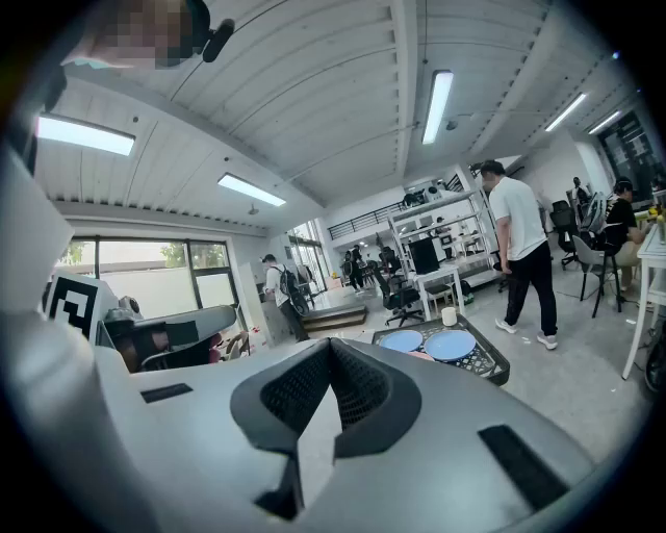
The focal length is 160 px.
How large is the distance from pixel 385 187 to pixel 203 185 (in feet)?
11.099

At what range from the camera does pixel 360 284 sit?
498.5 cm

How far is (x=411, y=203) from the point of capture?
283.4 centimetres

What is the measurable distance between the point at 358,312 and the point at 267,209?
9.657ft

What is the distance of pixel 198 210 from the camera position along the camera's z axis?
218.5 cm

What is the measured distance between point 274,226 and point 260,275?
1.619m

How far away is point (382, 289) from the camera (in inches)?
94.96

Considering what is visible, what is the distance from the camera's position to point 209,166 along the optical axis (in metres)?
1.453

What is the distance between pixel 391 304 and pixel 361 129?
2532 millimetres

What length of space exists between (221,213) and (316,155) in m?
2.118

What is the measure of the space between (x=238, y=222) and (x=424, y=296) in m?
3.875

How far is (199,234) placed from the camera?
2482mm

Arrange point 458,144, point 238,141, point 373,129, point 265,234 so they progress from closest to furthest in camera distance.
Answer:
point 238,141 → point 373,129 → point 458,144 → point 265,234

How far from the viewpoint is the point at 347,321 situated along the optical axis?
3086 mm

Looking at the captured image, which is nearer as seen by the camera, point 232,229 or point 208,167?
point 208,167

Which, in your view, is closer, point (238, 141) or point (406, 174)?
point (238, 141)

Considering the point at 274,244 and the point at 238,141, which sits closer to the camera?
the point at 238,141

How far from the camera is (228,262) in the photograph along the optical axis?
319.7cm

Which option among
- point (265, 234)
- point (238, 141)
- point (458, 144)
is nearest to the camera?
point (238, 141)

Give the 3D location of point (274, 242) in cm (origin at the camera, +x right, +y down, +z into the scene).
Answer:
(-175.5, -65.5, 447.6)

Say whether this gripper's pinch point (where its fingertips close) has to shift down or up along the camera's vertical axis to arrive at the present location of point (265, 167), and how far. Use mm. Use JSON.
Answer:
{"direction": "up", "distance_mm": 1306}

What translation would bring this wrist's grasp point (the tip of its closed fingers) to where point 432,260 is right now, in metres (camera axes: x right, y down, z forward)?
(1.356, -0.100, 1.843)

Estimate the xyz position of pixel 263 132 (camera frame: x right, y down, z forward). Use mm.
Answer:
(-774, -1460, 1364)

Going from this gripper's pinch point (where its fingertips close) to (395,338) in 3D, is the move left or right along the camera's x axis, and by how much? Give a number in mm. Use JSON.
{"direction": "right", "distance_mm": 388}

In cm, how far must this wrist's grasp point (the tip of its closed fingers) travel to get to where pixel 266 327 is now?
334.5

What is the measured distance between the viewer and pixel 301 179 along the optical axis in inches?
98.71

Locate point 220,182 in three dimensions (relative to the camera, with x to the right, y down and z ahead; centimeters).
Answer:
(-126.9, -91.2, 142.5)
